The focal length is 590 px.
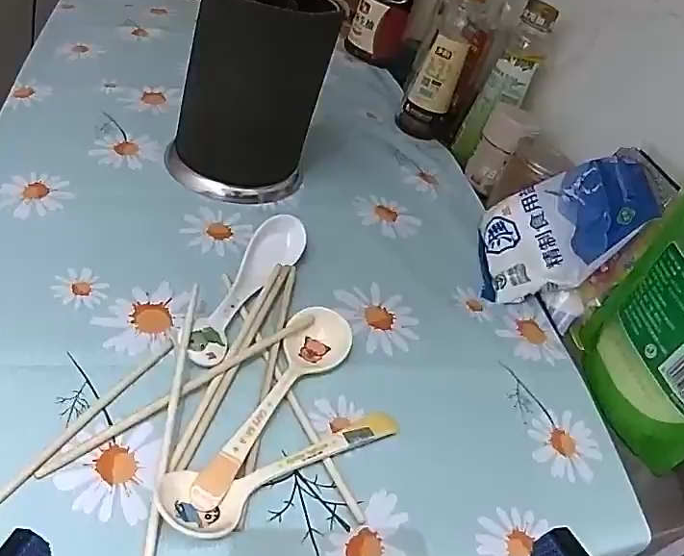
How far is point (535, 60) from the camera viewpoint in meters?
0.56

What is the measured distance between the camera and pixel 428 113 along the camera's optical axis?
0.65 metres

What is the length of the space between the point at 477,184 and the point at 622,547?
38.0cm

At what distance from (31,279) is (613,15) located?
55.3 cm

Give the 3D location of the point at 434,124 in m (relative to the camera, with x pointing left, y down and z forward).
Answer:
(-0.105, -0.176, 0.657)

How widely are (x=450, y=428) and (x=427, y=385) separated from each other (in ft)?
0.11

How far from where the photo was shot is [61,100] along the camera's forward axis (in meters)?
0.52

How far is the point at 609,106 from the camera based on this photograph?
51.2 centimetres

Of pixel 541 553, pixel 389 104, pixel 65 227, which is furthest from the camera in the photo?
pixel 389 104

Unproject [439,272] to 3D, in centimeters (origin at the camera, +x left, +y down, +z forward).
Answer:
(-7.9, -0.5, 48.3)

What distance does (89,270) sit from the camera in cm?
36.9

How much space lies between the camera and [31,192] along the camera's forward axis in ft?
1.35

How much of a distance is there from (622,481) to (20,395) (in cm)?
39.6

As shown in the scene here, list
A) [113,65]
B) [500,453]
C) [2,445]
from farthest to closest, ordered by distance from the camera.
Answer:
[113,65] > [500,453] > [2,445]

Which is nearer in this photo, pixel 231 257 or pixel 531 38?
pixel 231 257

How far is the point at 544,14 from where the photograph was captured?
0.54 m

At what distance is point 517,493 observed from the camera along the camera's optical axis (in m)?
0.34

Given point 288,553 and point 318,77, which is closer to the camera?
point 288,553

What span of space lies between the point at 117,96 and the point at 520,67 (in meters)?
0.41

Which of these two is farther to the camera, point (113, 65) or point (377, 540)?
point (113, 65)

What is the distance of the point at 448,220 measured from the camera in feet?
1.80

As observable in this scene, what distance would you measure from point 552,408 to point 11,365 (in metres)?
0.36

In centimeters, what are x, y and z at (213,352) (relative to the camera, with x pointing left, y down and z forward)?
(7.5, 4.3, 34.0)
